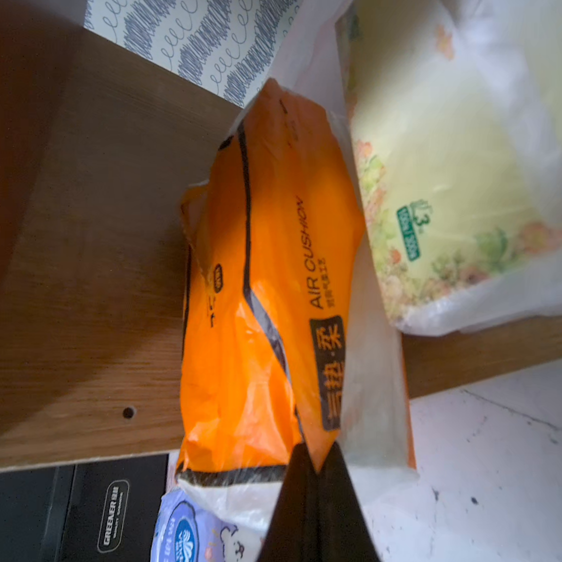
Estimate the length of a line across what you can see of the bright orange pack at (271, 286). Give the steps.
Real size ≈ 13.8 cm
Edges: (269, 480), (275, 82)
Apparent size = √((275 − 269)² + (480 − 82)²) = 398 px
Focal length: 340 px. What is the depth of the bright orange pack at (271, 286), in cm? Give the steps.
Distance = focal length × real size / apparent size = 340 × 13.8 / 398 = 11.8 cm
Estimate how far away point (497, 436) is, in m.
0.126
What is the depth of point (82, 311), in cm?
16.2
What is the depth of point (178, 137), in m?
0.243
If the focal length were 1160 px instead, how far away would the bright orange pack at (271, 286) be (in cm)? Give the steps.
Distance = focal length × real size / apparent size = 1160 × 13.8 / 398 = 40.2 cm
